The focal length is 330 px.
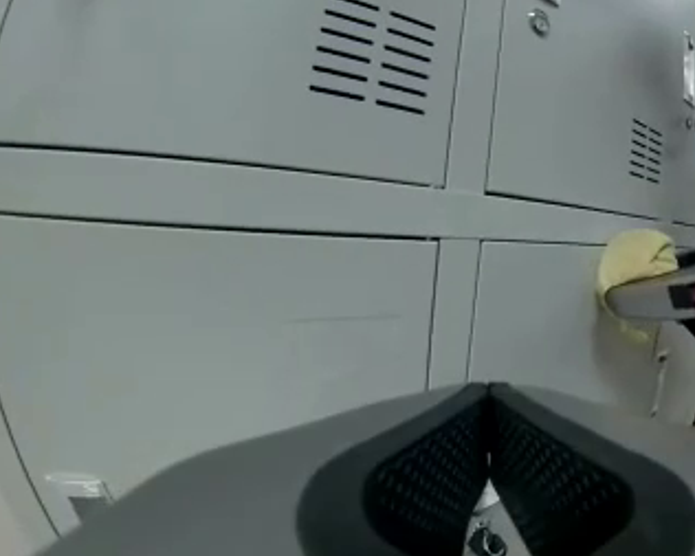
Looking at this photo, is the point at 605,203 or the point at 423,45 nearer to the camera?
the point at 423,45

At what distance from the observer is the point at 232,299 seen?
181mm

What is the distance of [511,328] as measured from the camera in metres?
0.226

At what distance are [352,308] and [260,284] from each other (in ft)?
0.169

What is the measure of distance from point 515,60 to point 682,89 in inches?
12.00

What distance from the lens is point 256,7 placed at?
0.482 ft

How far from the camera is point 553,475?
0.068 metres

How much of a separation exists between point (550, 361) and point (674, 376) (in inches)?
12.74

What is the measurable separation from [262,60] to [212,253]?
0.099 metres

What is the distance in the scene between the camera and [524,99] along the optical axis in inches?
7.36

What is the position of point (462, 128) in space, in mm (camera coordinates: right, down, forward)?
(67, -93, 184)

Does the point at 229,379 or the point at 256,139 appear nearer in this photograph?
the point at 256,139

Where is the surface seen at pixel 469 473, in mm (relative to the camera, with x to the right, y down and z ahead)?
(33, 63, 95)

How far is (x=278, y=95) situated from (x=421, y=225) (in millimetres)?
106

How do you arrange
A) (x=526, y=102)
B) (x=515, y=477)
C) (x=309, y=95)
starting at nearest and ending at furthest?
1. (x=515, y=477)
2. (x=309, y=95)
3. (x=526, y=102)

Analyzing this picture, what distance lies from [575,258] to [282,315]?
22.3 cm

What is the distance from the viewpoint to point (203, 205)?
16.8 cm

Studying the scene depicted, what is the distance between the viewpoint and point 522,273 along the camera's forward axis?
217 mm

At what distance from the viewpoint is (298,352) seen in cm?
19.5

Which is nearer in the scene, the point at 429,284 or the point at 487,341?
the point at 429,284

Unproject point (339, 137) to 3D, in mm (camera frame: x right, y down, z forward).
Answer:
(-7, -74, 172)

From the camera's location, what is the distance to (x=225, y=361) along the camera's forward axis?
0.188 metres

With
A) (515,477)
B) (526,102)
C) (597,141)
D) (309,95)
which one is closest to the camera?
(515,477)
